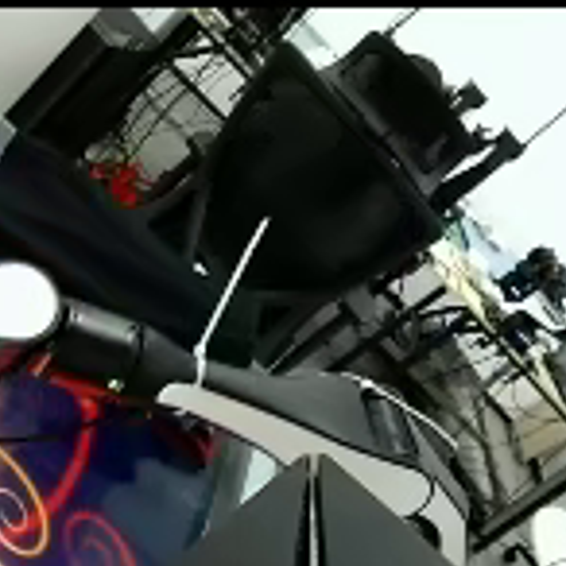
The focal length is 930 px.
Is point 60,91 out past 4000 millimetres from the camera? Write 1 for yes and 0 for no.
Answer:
0
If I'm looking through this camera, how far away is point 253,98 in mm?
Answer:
around 1909 millimetres
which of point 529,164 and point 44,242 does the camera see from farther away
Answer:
point 529,164
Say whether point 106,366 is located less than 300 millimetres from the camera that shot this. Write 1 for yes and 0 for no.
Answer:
0
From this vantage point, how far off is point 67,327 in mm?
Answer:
around 562 millimetres
